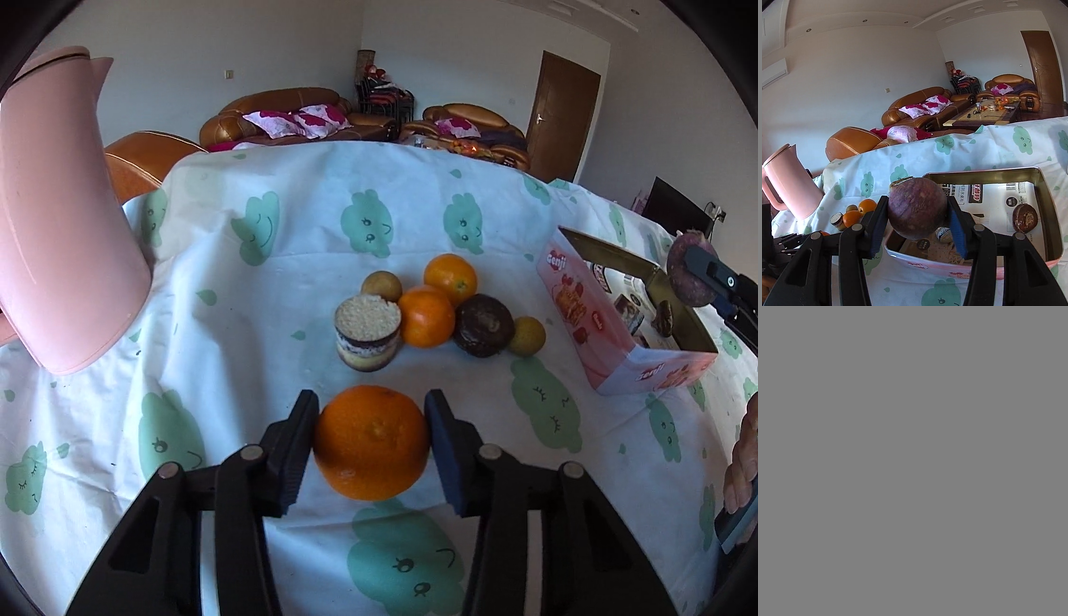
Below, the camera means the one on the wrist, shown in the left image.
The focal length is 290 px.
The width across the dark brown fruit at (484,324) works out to 4 cm.
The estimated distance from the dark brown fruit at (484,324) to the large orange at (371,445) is 10 cm.
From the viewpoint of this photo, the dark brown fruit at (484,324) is 16 cm away.
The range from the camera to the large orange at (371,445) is 9 cm.
